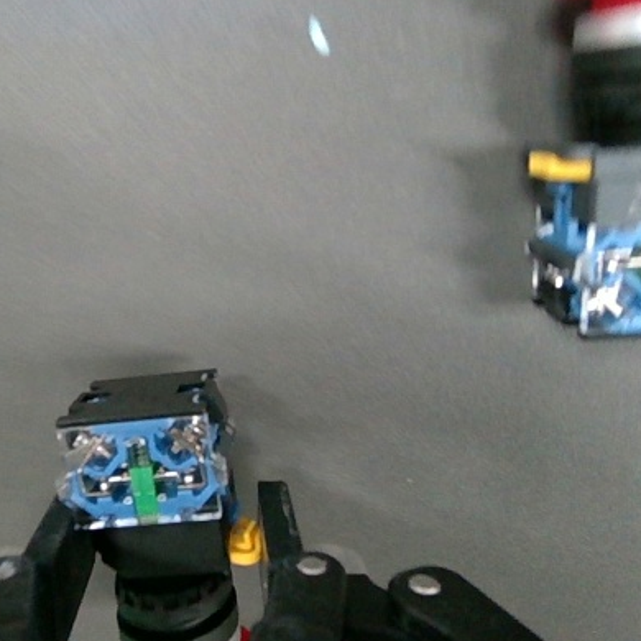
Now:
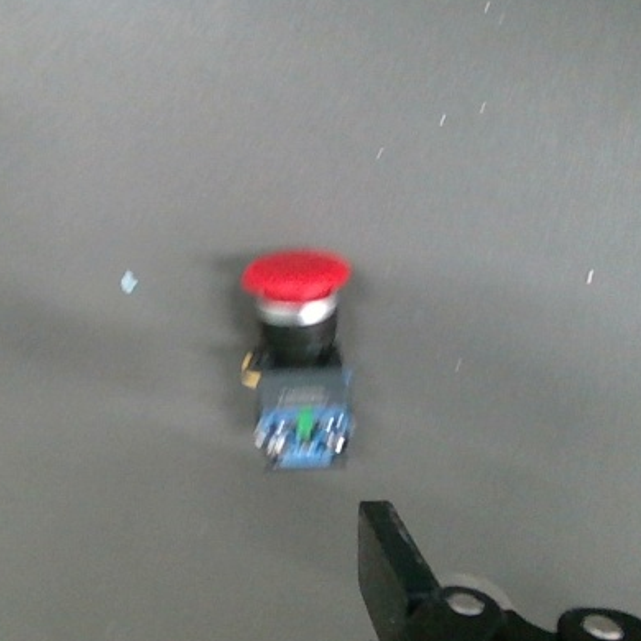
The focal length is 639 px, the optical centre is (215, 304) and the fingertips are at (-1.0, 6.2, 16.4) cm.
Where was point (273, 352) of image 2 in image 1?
[594, 129]
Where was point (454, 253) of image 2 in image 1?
out of view
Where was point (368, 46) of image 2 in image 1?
out of view
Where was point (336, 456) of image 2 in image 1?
out of view
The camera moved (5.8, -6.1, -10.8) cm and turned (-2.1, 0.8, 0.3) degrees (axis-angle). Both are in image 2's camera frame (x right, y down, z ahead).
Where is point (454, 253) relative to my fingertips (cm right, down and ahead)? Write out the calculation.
In image 1: out of view, so can't triangulate
Depth ≈ 24.5 cm
Right of the camera = (x - centre x) * depth / focal length = (454 - 215) * 24.5 / 639 = 9.2 cm
Down from the camera = (y - centre y) * depth / focal length = (253 - 304) * 24.5 / 639 = -2.0 cm
From the fingertips = (right, down, depth) - fingertips = (9.2, -2.0, 24.5) - (-1.0, 6.2, 16.4) = (10.2, -8.2, 8.1) cm
If I closed now, would that point be between the fingertips? no
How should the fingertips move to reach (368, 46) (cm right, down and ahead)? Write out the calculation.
In image 1: out of view, so can't triangulate
Depth ≈ 22.7 cm
Right of the camera = (x - centre x) * depth / focal length = (368 - 215) * 22.7 / 639 = 5.4 cm
Down from the camera = (y - centre y) * depth / focal length = (46 - 304) * 22.7 / 639 = -9.2 cm
From the fingertips = (right, down, depth) - fingertips = (5.4, -9.2, 22.7) - (-1.0, 6.2, 16.4) = (6.4, -15.4, 6.3) cm
If I closed now, would that point be between the fingertips? no
